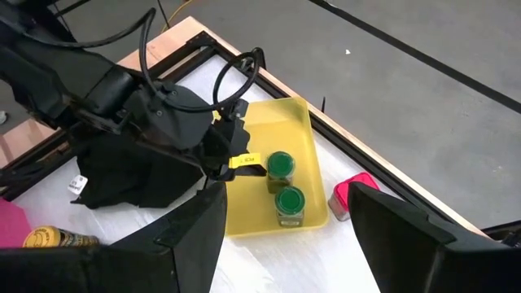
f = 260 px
fingertip plane to the green-lidded jar located at (290, 199): 0.240 m
Cam view up-or-down from the tool axis for the green-lidded jar located at (290, 199): down
